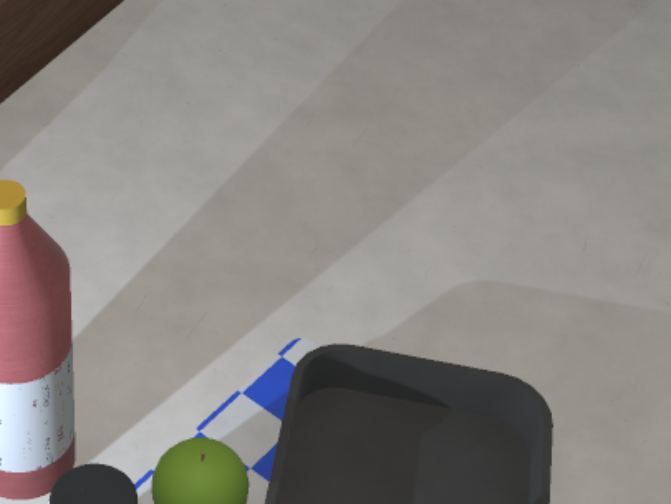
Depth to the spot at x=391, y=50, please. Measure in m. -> 1.64 metres.
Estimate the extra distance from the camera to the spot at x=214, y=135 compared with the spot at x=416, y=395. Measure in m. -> 0.23 metres.
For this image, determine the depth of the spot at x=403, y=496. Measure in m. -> 1.21 metres.
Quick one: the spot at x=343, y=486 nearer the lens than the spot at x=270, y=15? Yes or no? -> Yes.
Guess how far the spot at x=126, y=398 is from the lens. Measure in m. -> 1.25 metres.
